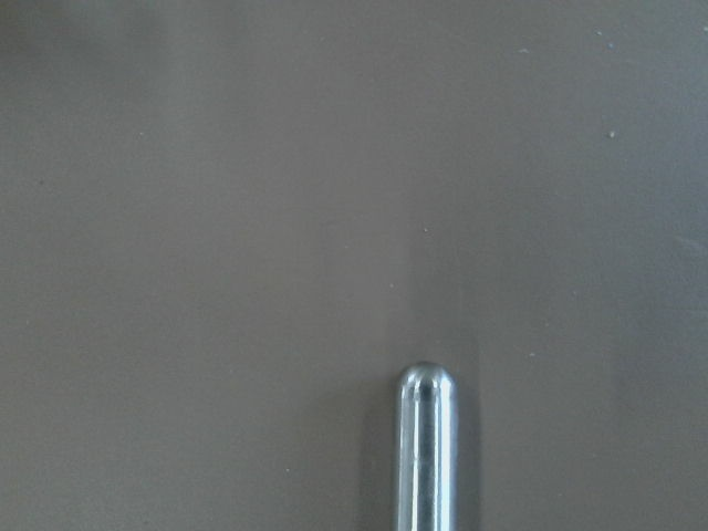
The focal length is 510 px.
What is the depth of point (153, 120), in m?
0.224
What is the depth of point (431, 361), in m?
0.210
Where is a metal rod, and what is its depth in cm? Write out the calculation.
Position in the image: (428, 449)
Endpoints: (395, 446), (457, 447)
Apparent size = √((457 − 395)² + (447 − 446)²) = 62 px
Real size ≈ 2.3 cm
Distance from the camera = focal length × real size ÷ apparent size = 510 × 2.3 ÷ 62 = 18.9 cm
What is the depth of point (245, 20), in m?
0.224
